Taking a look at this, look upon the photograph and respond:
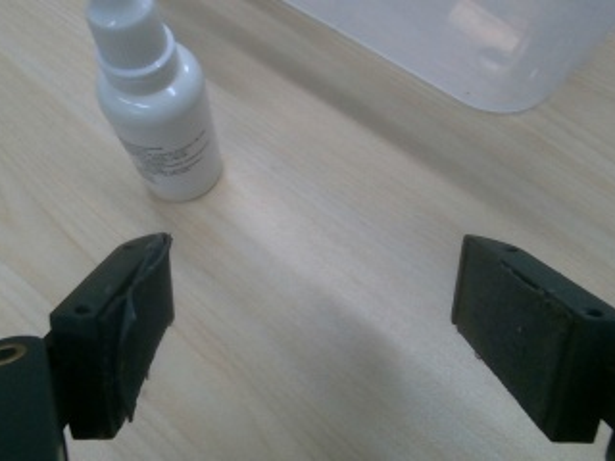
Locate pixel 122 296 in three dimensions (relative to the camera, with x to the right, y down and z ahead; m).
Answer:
(-0.031, 0.011, 0.068)

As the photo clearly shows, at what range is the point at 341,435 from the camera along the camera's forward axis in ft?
0.41

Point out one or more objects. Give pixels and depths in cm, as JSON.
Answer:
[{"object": "bottle", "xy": [156, 106], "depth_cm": 10.6}]

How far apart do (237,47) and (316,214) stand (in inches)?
3.45

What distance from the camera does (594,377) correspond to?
69 millimetres

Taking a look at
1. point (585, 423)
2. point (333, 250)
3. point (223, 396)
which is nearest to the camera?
point (585, 423)

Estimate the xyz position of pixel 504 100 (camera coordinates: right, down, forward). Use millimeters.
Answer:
(81, -54, 180)

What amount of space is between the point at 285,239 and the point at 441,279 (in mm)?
55

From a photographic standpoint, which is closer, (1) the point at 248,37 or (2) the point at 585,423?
(2) the point at 585,423

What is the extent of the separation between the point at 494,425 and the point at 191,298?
0.10 metres

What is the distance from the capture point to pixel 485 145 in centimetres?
17.0

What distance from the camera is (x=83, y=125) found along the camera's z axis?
0.531ft

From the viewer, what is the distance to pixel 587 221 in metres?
0.16

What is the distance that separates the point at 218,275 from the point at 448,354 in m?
0.08

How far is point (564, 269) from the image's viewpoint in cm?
15.3

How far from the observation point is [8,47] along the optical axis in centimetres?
17.5

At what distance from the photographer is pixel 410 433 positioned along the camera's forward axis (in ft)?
0.42

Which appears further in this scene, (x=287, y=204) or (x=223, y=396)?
(x=287, y=204)
